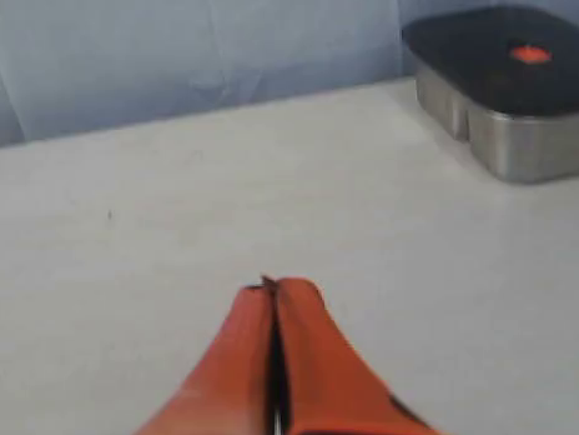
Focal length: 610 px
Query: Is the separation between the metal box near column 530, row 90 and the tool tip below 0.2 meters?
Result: no
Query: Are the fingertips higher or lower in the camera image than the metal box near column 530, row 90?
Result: lower
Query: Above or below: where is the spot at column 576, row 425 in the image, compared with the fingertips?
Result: below
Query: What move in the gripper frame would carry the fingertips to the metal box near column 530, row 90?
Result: right by 0.208 meters, down by 0.043 meters, forward by 0.378 meters
